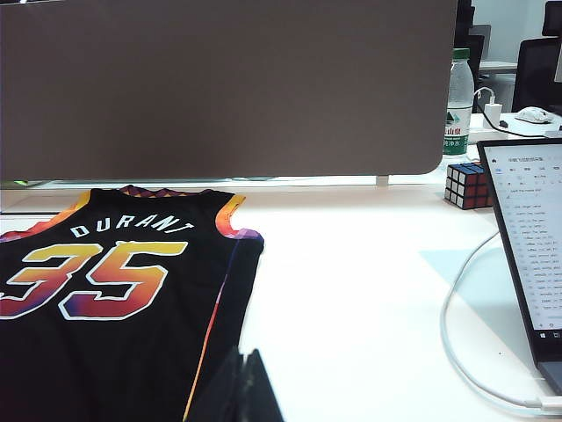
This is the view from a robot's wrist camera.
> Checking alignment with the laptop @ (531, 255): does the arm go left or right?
right
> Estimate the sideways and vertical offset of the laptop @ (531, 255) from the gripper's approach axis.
right: 218 mm; down: 134 mm
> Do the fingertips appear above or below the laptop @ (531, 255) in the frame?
below
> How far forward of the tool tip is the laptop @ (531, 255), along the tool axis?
219 mm
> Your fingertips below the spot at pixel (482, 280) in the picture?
yes
